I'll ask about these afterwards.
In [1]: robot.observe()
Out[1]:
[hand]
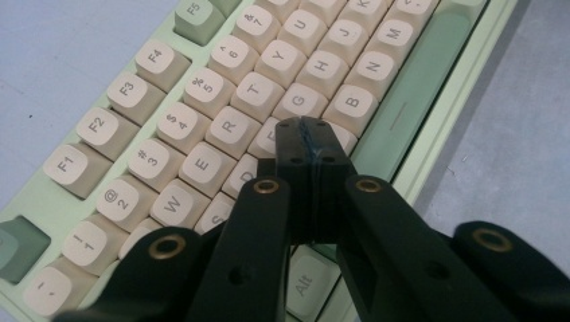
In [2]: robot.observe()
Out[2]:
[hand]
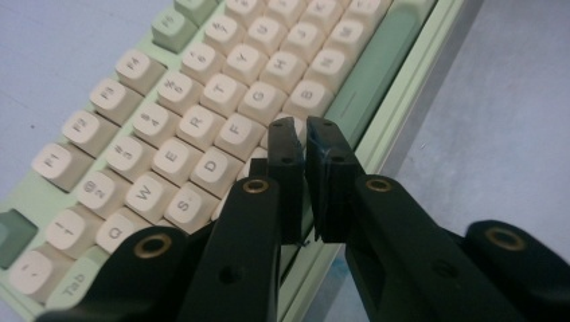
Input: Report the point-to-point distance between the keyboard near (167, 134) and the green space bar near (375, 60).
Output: 3.9 inches.
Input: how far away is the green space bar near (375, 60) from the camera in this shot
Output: 5.1 inches.
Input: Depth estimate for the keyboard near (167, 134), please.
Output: 5.2 inches.
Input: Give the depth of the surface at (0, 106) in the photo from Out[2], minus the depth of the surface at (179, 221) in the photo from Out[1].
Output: 3.8 inches.
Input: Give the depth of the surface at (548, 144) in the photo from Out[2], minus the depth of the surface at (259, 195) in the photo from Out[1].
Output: 2.2 inches.
